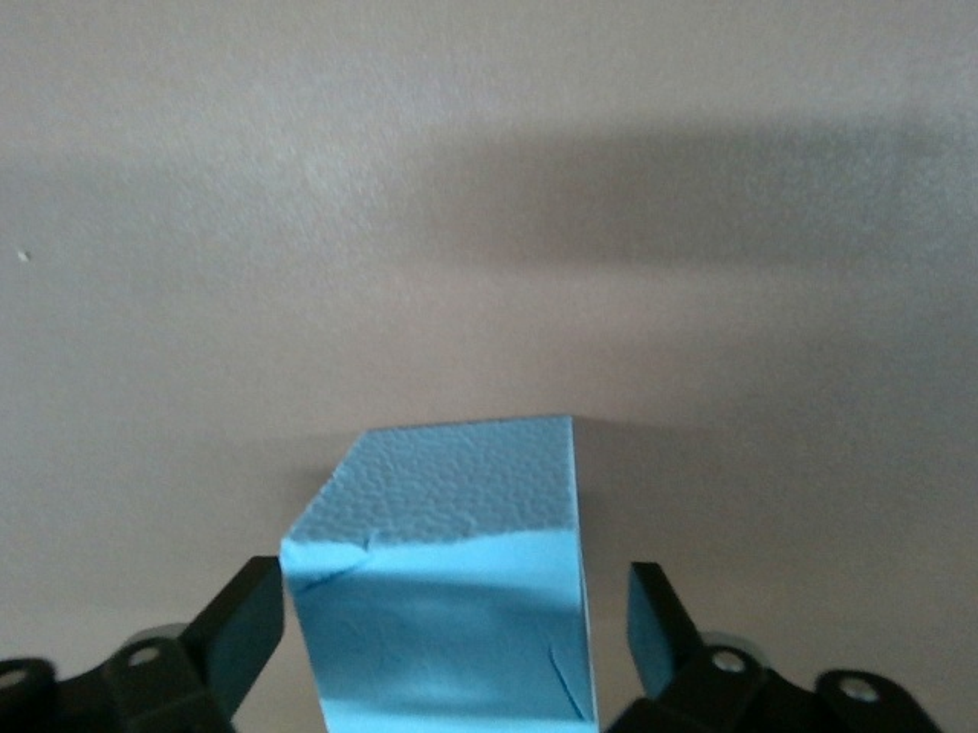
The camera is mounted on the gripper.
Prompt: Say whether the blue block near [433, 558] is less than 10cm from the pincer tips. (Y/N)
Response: Y

